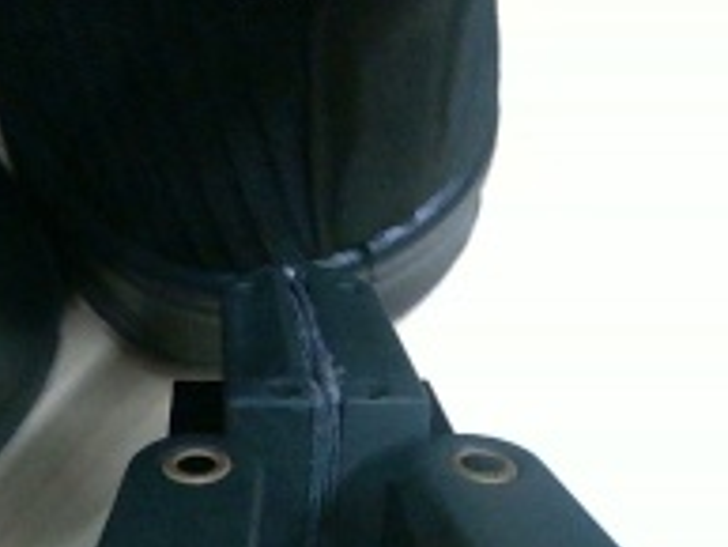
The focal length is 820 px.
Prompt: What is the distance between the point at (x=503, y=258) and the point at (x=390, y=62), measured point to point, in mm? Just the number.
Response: 72

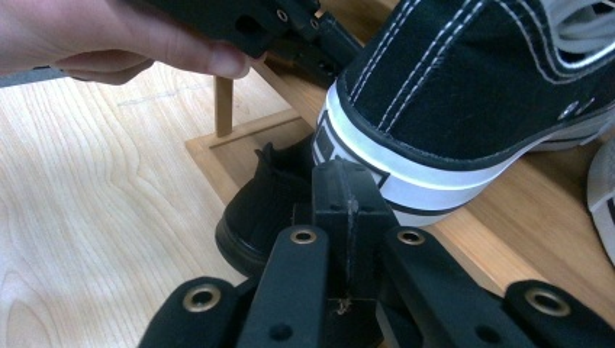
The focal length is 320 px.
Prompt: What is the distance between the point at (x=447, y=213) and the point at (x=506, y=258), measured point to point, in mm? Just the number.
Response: 27

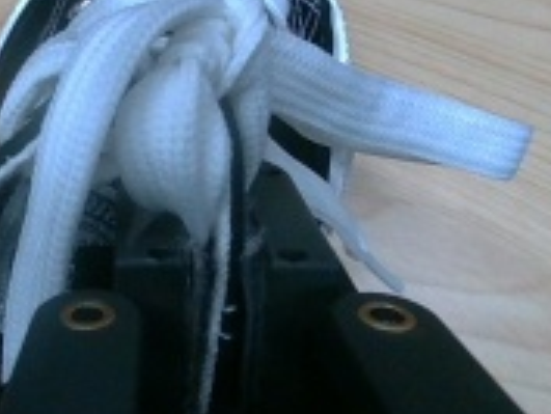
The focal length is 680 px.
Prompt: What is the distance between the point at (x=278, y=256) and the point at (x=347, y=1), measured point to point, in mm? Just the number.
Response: 182

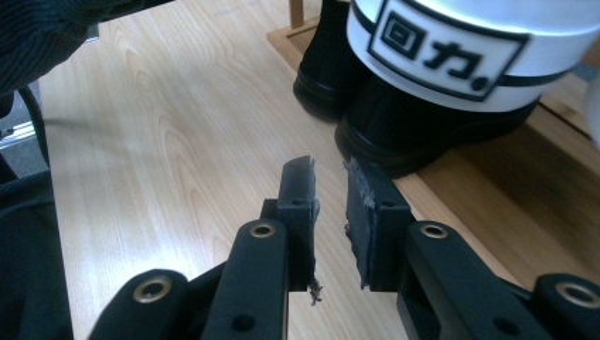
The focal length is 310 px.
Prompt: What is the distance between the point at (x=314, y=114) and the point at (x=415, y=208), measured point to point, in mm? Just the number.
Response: 156

